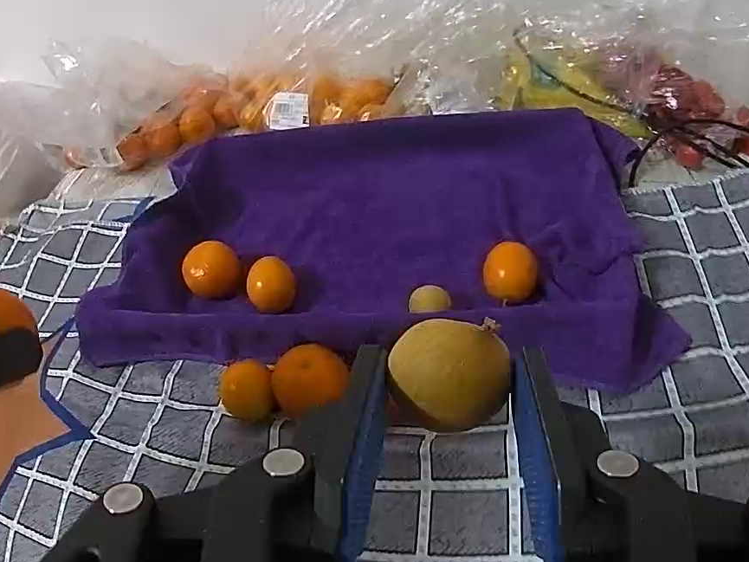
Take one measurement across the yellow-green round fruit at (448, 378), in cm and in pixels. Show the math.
Physical size: about 2.5 cm
Edge pixels: (448, 319), (448, 432)
Apparent size = 432 - 319 = 113 px
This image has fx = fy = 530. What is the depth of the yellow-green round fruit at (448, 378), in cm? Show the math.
Depth = focal length * physical size / apparent size = 530 * 2.5 / 113 = 11.7 cm
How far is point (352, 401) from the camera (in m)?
0.094
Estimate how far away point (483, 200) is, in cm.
39.4
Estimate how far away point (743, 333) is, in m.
0.281
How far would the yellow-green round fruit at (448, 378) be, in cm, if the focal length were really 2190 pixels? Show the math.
Depth = focal length * physical size / apparent size = 2190 * 2.5 / 113 = 48.5 cm
